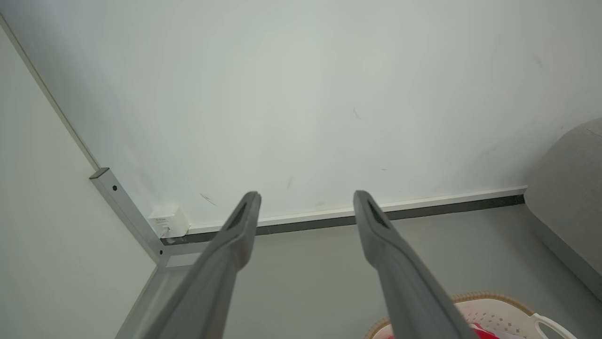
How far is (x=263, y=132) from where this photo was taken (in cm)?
60.0

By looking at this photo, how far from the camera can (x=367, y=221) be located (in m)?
0.088

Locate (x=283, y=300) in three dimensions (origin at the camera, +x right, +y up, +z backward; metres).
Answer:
(-0.046, -0.314, -0.592)

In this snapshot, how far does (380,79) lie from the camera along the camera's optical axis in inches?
20.86

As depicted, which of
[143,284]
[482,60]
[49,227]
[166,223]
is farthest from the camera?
[166,223]

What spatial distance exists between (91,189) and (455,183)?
95.0cm

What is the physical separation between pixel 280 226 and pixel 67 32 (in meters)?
0.730

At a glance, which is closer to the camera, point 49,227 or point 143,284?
point 49,227

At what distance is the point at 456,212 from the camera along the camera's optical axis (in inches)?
29.30

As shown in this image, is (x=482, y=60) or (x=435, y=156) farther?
(x=435, y=156)

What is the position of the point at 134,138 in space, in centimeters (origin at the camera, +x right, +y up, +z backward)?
(-45.3, 11.4, -61.2)

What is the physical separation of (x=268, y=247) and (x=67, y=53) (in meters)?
0.719

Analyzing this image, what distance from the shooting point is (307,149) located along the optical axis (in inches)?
24.71

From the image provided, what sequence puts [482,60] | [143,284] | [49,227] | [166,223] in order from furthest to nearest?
[166,223], [143,284], [482,60], [49,227]

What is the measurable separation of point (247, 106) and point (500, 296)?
63.4cm

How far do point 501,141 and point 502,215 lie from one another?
9.84 inches

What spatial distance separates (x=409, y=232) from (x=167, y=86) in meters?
0.780

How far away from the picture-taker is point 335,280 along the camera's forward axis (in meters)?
0.617

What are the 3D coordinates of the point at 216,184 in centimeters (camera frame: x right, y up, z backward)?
(-25.6, -1.3, -69.1)

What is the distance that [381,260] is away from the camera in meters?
0.079

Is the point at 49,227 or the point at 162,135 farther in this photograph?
the point at 162,135

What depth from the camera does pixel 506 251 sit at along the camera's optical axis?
601 millimetres

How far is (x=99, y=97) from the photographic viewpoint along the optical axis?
0.553m
